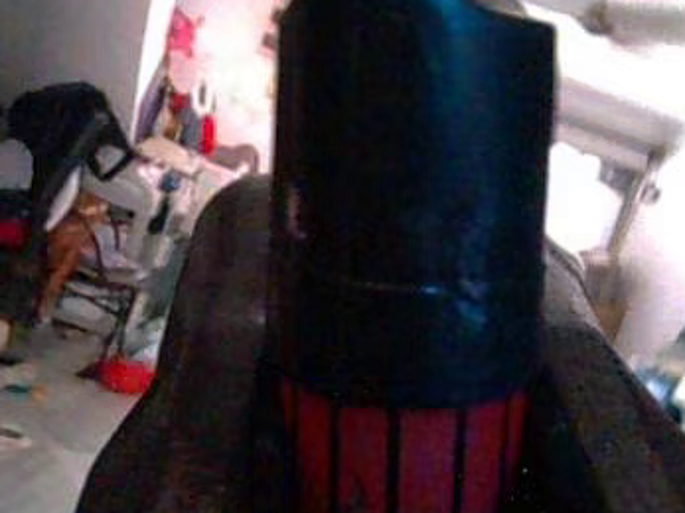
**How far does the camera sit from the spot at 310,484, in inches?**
2.5 in

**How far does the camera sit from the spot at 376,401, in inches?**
2.4 in

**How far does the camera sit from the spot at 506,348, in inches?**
2.4 in

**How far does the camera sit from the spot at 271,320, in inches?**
2.6 in

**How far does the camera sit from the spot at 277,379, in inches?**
2.6 in

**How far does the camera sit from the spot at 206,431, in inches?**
2.5 in

